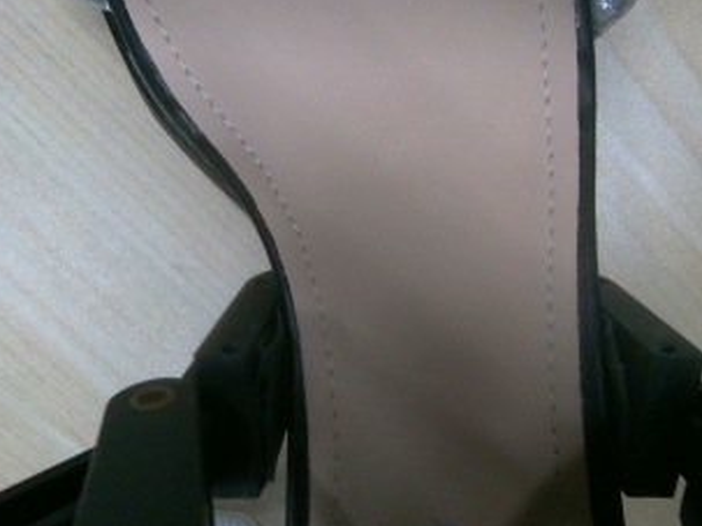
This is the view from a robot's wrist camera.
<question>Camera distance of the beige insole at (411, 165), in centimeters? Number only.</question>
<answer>7.4</answer>
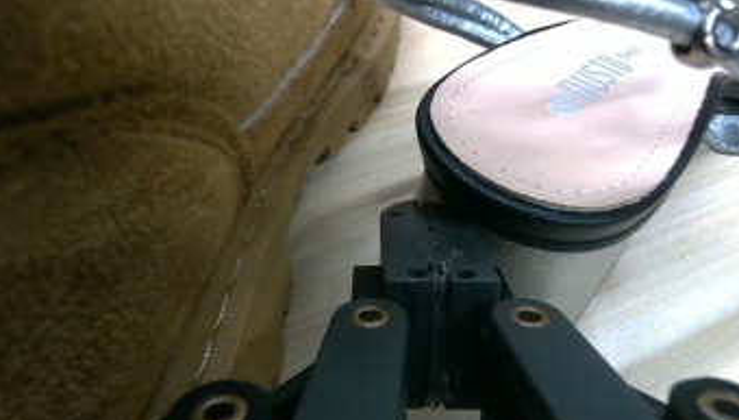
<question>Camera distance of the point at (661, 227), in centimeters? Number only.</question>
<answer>14.1</answer>
